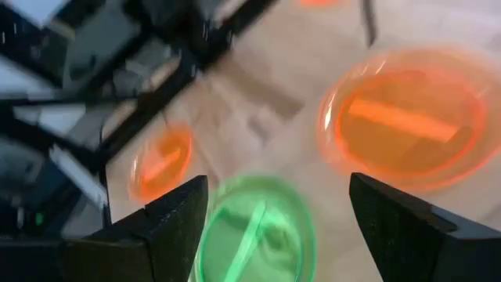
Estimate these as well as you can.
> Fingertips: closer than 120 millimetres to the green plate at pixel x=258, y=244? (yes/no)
No
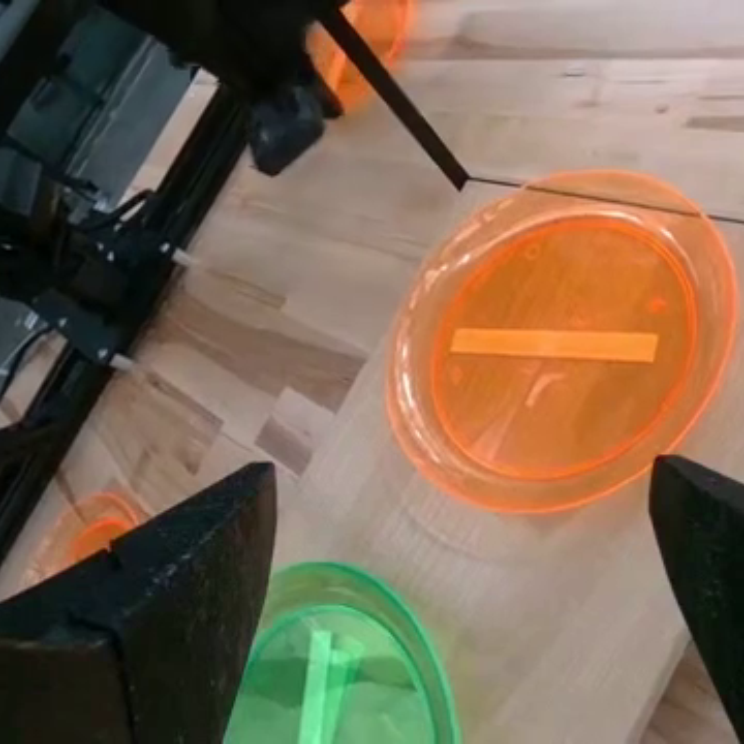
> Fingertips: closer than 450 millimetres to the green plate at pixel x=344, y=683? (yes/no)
Yes
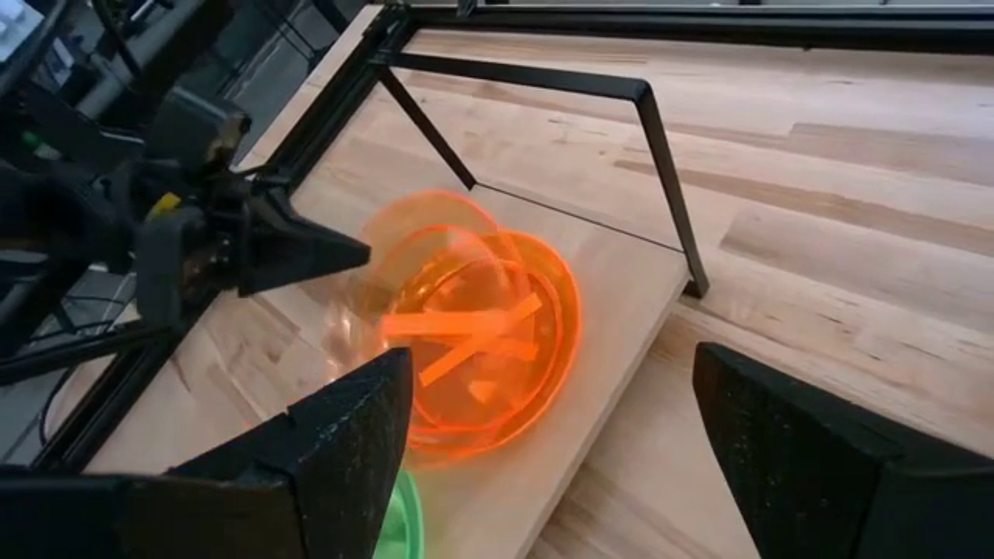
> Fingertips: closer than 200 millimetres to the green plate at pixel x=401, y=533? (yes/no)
No
